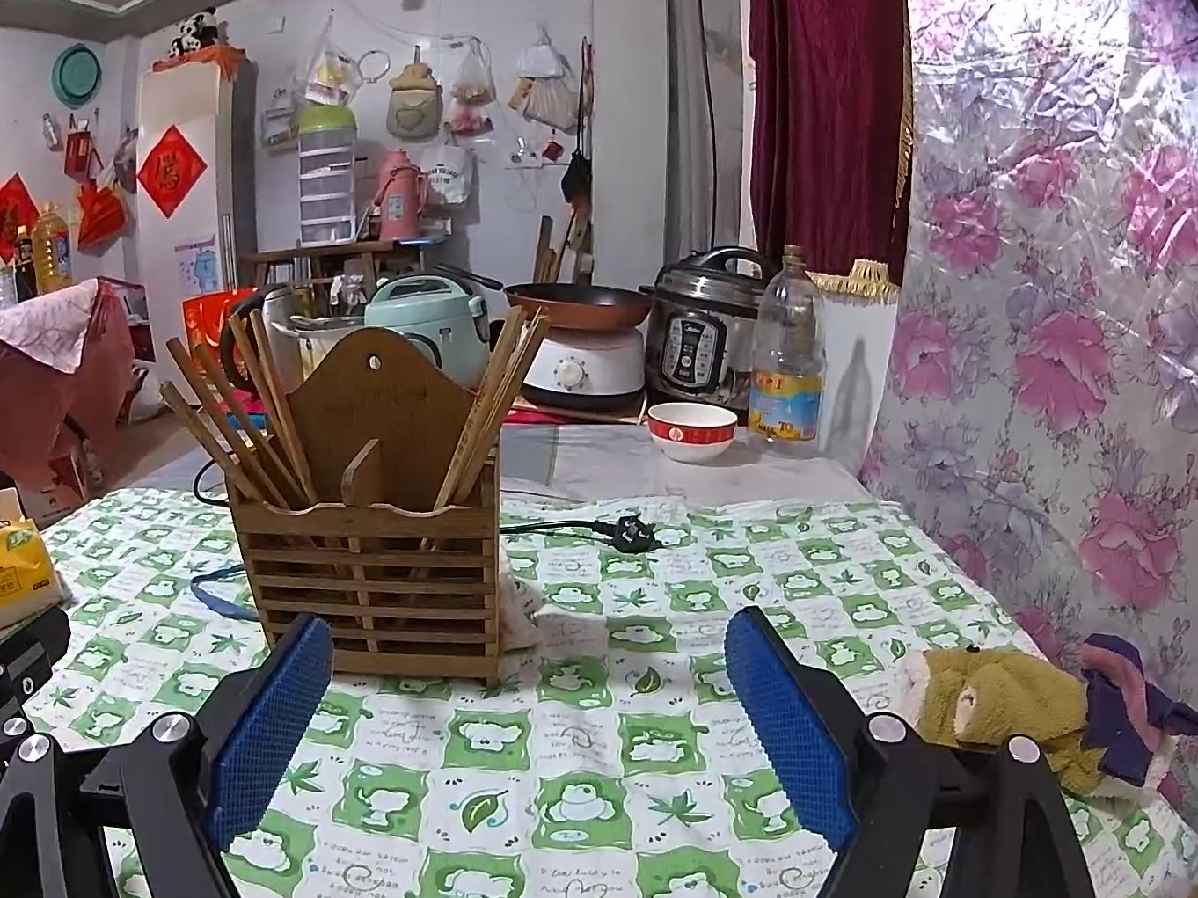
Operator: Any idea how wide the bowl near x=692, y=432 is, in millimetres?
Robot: approximately 109 millimetres
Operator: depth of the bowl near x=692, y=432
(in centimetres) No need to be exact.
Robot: approximately 65 centimetres
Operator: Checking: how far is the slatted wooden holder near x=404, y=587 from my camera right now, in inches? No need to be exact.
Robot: approximately 11 inches
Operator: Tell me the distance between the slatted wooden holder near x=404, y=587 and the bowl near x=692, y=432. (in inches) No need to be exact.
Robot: approximately 19 inches
